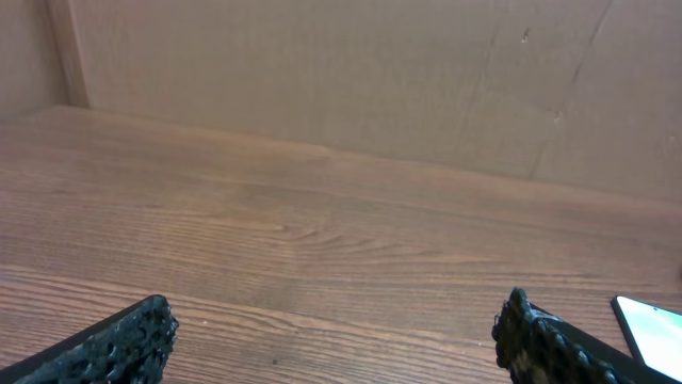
1. In the robot's wrist image, does the tool tip move up or down to aim at the phone?
down
2. The phone, left of the hand or right of it?
right
3. In gripper-forward terms, how far away is the phone from the tips? Measure in m.
about 0.17m
